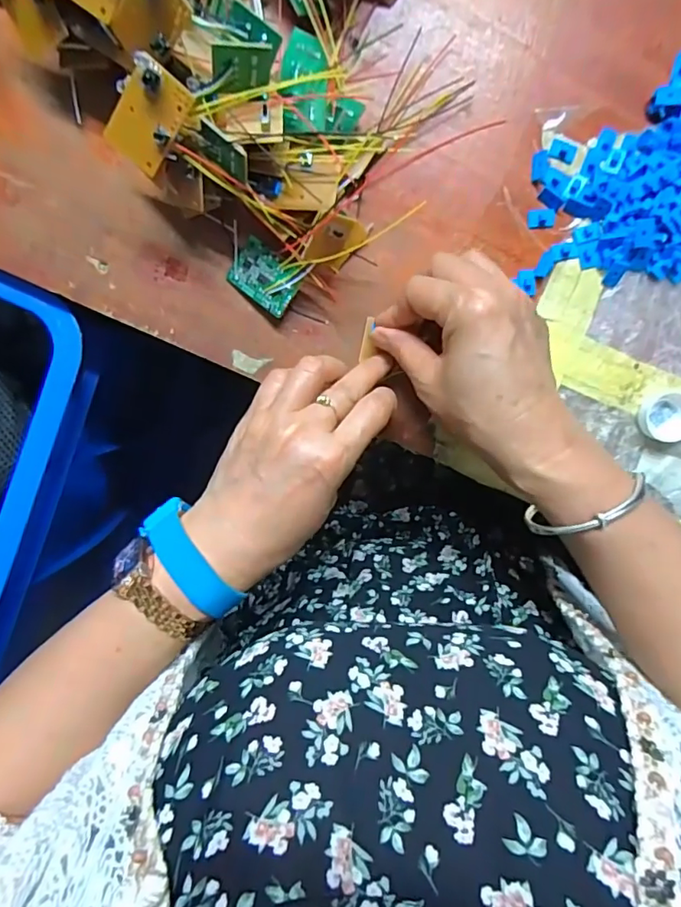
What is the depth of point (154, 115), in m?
0.257
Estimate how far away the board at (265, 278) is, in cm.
32.0
